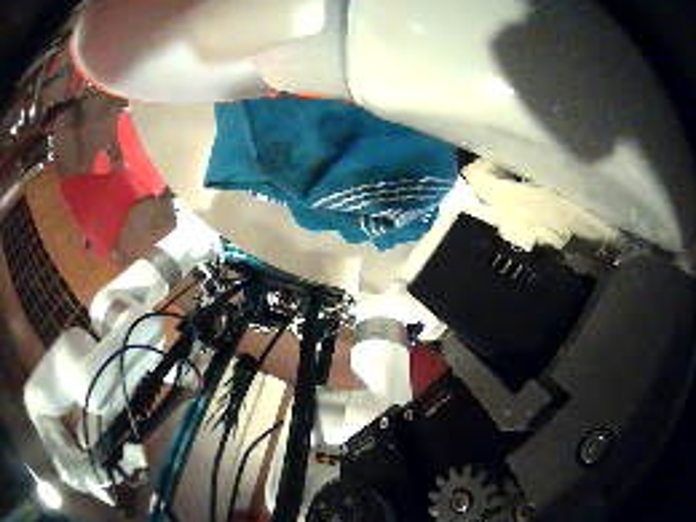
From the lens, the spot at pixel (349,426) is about 19.9 cm away.
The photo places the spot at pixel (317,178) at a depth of 15.6 cm.
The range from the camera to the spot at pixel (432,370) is 67.9 cm.
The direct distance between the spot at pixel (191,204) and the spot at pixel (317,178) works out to 30.6 cm.
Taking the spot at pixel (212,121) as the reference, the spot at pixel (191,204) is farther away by 9.0 cm.
